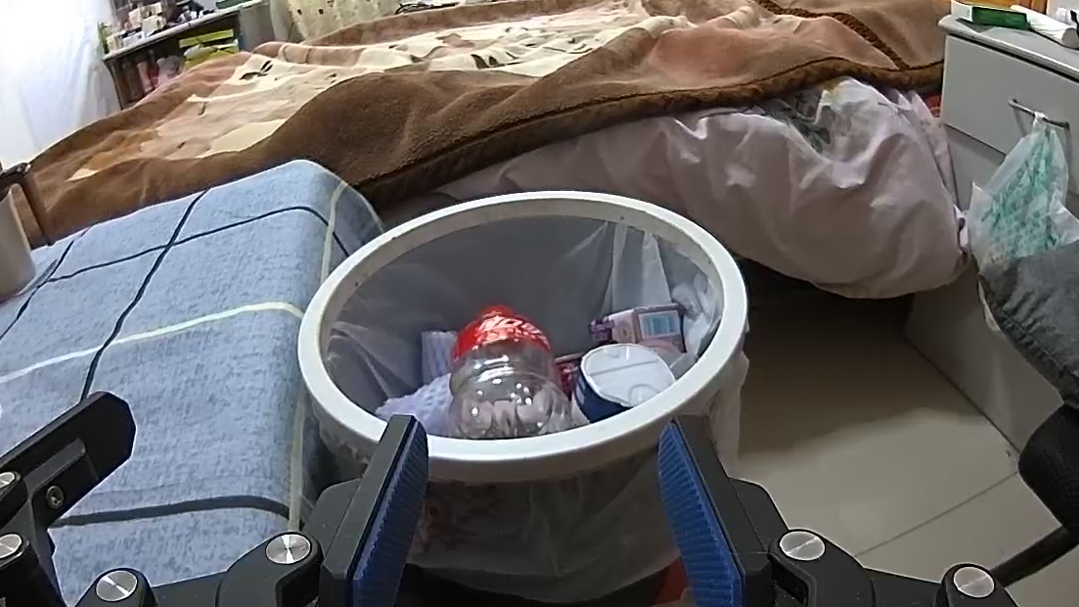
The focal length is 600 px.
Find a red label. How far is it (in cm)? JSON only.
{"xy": [496, 324], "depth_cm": 33.1}
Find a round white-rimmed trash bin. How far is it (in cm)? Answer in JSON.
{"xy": [561, 519], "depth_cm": 25.3}
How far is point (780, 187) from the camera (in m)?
0.727
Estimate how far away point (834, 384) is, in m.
0.894
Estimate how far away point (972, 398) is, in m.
0.788
